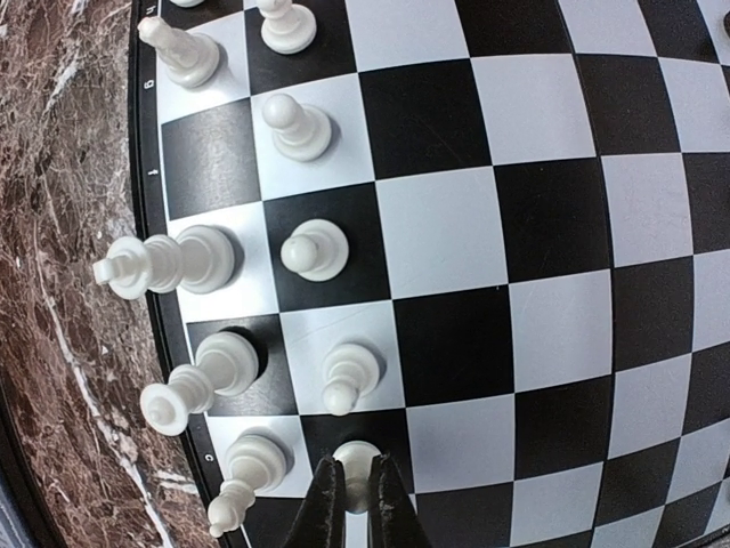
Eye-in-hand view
(1) What's the distance to the spot at (228, 504) from the camera position?
Solution: 8.5 centimetres
(2) If I'm looking through this camera, how far away is the spot at (459, 131)?
Solution: 9.6 centimetres
(3) How far away from the viewer does the spot at (80, 222) sit?
Solution: 13.3 centimetres
(4) When you look at this picture and think about how far things are from the camera, which would you say is nearer, the spot at (510, 171) or the spot at (116, 18)?
Solution: the spot at (510, 171)
(5) So how far is the spot at (510, 171) from the spot at (228, 504)?
Solution: 11.4 centimetres
(6) How far away does the spot at (566, 498) sit from the point where this was shot?
Solution: 10.3 centimetres
(7) How far does the camera sit from the spot at (456, 162)?
Solution: 9.7 centimetres
